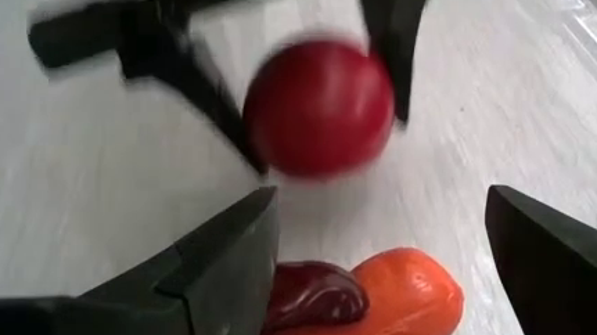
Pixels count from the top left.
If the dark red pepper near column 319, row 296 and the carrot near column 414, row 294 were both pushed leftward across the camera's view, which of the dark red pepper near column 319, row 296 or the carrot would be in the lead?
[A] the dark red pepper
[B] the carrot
[A]

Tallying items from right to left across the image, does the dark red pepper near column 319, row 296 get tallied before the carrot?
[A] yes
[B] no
[B]

